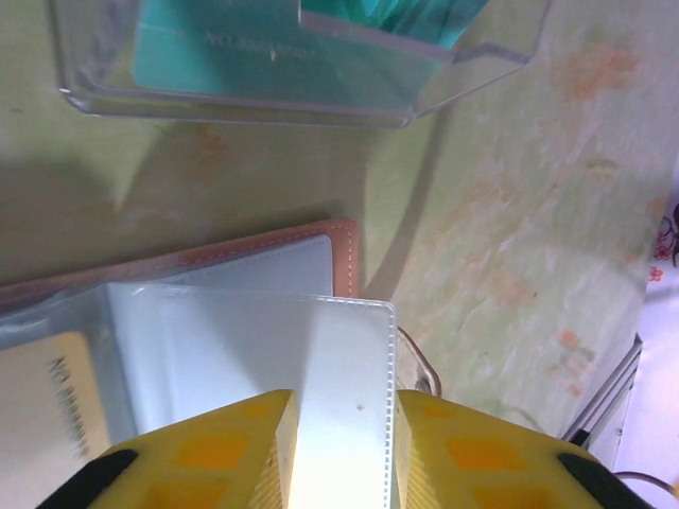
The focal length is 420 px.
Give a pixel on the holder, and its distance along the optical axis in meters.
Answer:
(343, 255), 0.135 meters

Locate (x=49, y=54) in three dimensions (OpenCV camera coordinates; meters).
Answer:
(-0.056, -0.039, 0.080)

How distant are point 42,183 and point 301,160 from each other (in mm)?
66

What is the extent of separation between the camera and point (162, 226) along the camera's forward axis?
10.2 cm

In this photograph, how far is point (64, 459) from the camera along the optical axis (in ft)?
0.28

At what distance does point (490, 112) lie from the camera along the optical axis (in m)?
0.19

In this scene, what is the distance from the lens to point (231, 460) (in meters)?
0.06

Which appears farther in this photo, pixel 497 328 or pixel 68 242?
pixel 497 328

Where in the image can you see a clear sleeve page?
(346, 362)

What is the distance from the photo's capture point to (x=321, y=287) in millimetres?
127

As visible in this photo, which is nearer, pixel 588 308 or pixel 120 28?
pixel 120 28

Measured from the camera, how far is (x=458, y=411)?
0.08 m

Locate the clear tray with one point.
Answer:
[265,100]

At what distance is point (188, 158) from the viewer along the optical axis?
0.10m

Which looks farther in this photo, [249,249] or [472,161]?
[472,161]

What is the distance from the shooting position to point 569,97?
0.792 feet

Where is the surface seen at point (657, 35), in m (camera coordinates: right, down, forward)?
(0.247, -0.170, 0.322)

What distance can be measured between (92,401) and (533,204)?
9.16 inches

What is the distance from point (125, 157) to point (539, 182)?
0.728 feet

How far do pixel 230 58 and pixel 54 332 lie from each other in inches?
2.60
